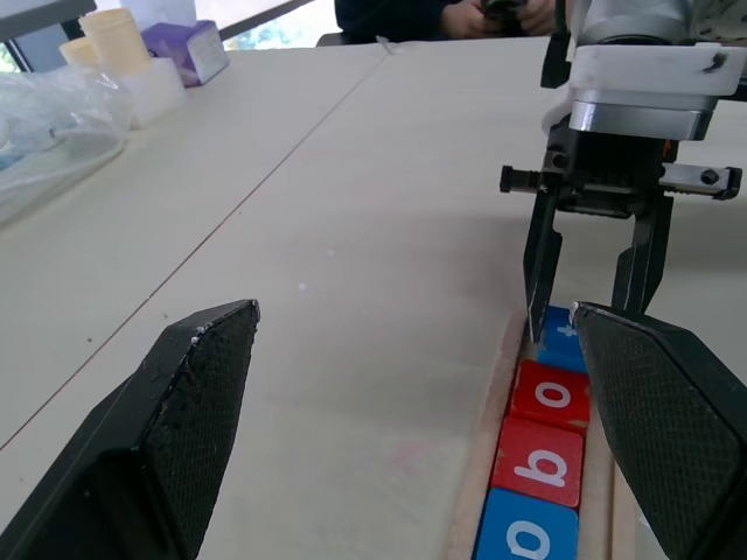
(1) How wide does the red letter block at (x=540, y=457) measure? (Unit: inches) Format: JSON
Solution: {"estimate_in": 1.2}
(2) The red letter block at (x=540, y=457) is how far from the camera? (Unit: inches) Format: JSON
Solution: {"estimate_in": 7.0}
